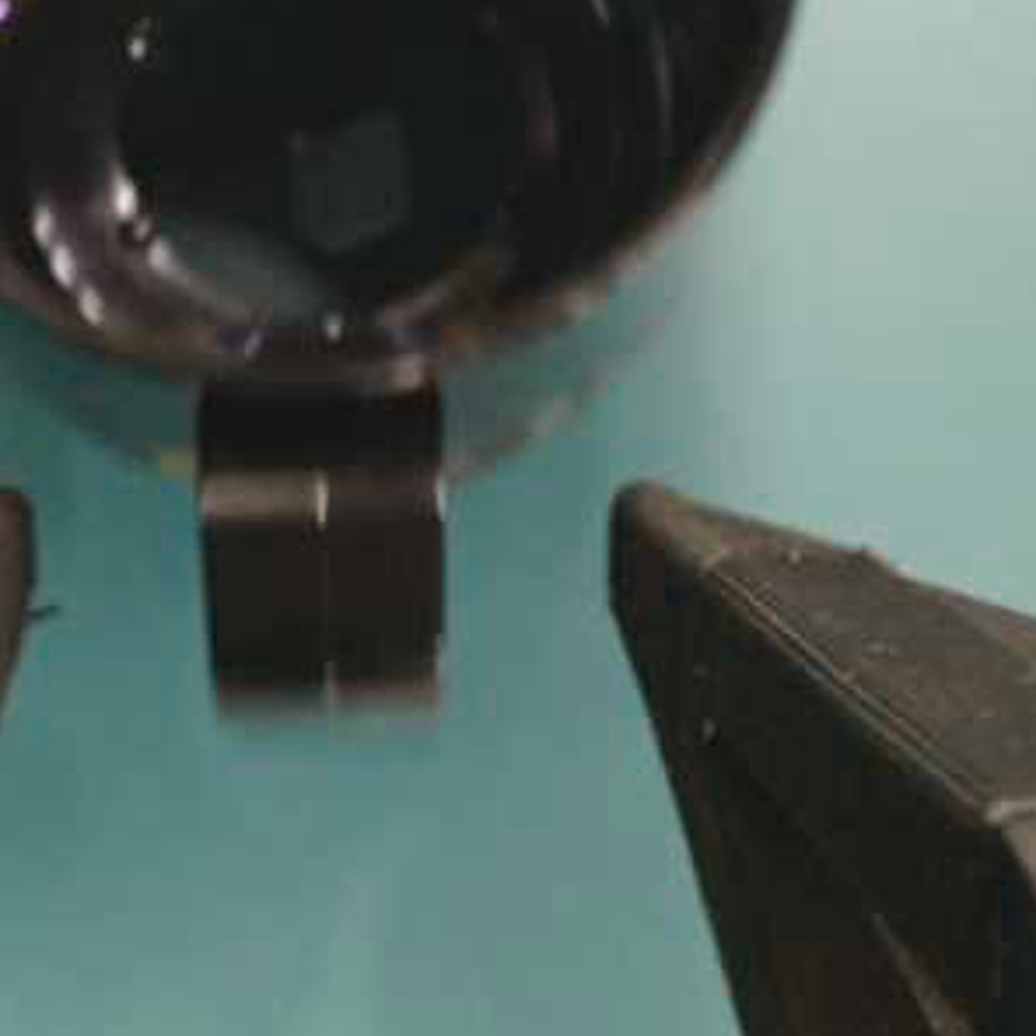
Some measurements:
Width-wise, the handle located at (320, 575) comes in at 0.6 in.
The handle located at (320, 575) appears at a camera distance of 5.8 in.
